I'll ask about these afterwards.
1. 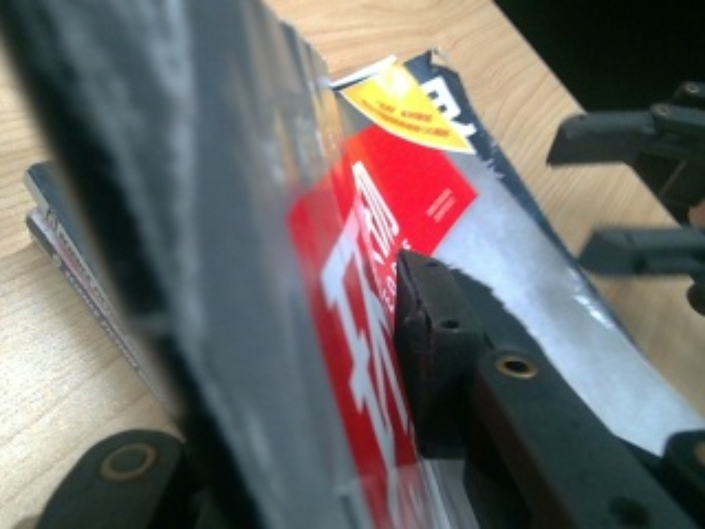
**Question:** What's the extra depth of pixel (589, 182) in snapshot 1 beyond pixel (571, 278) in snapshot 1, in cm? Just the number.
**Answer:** 12.8

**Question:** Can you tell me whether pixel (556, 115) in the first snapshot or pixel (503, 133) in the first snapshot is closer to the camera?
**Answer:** pixel (503, 133) in the first snapshot

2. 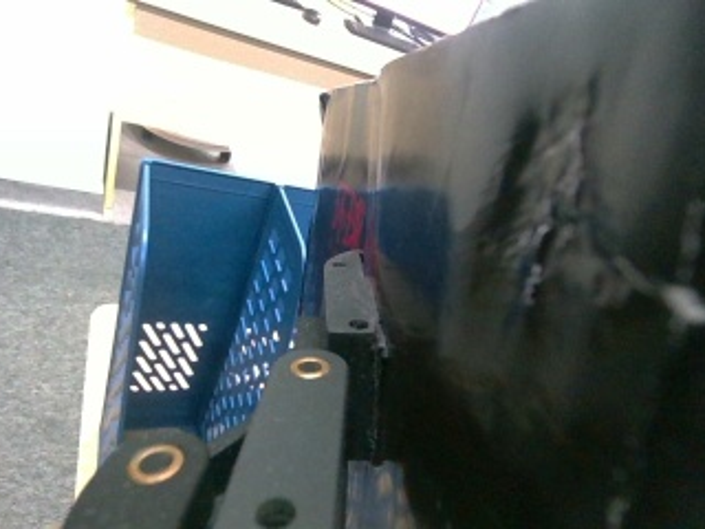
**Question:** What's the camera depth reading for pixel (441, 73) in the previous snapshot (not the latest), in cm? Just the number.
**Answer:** 22.5

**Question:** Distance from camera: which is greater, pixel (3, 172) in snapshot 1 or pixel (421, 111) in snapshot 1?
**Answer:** pixel (421, 111) in snapshot 1

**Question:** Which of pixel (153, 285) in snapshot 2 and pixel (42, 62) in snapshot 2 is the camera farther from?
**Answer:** pixel (42, 62) in snapshot 2

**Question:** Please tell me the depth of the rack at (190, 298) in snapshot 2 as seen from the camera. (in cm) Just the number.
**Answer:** 34.9

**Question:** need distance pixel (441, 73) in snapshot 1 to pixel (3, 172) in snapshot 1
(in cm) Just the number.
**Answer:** 18.2

